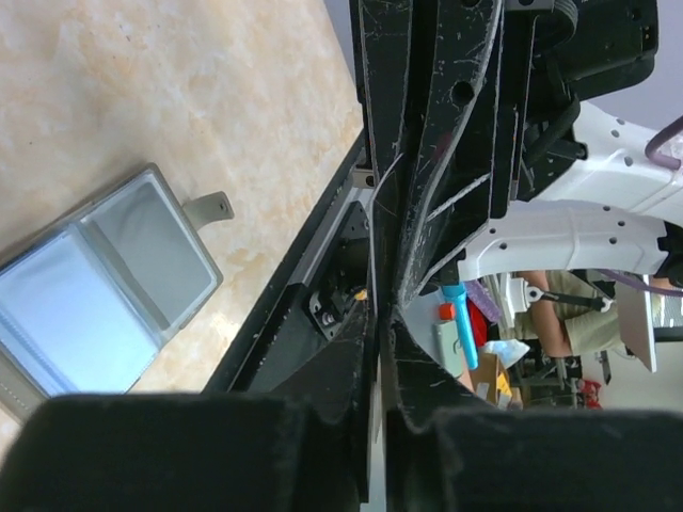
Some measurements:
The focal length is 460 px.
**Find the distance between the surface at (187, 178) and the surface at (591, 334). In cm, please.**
About 159.1 cm apart.

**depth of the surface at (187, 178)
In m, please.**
Around 0.361 m.

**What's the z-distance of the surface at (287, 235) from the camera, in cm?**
The surface at (287, 235) sits about 47.6 cm away.

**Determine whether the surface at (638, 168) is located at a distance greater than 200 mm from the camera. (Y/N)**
Y

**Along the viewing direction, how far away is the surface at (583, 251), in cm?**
Approximately 43.1 cm.

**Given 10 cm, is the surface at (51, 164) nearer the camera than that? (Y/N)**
N

